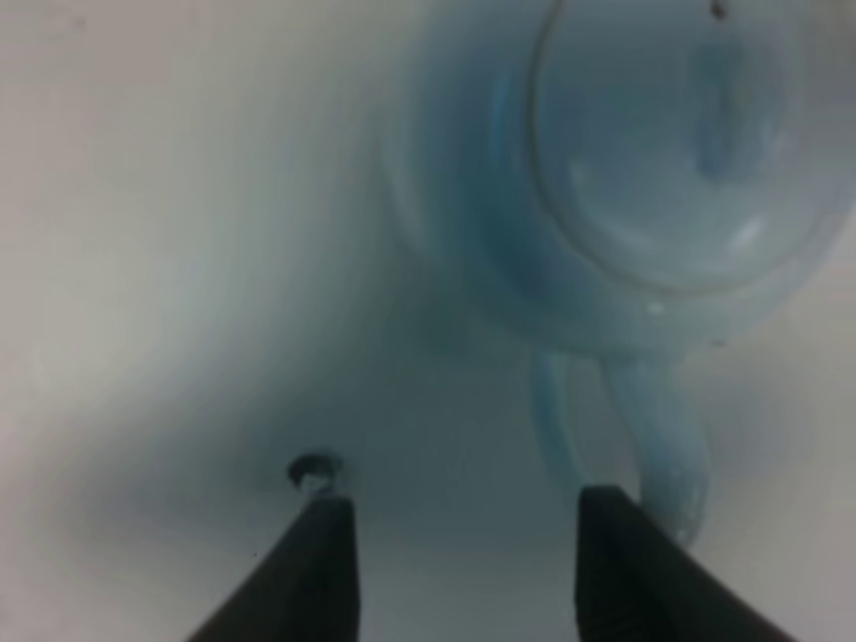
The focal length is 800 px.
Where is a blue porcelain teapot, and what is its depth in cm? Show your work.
Pixel: (642, 201)
Edges: (392, 103), (790, 293)
Span in pixels = sqrt((790 - 392)**2 + (293 - 103)**2) = 441 px
Actual span ~ 10.4 cm
Distance from the camera = focal length * actual span / span in pixels = 800 * 10.4 / 441 = 18.9 cm
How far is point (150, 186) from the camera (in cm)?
15.6
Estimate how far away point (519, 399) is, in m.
0.180
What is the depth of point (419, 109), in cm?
16.7
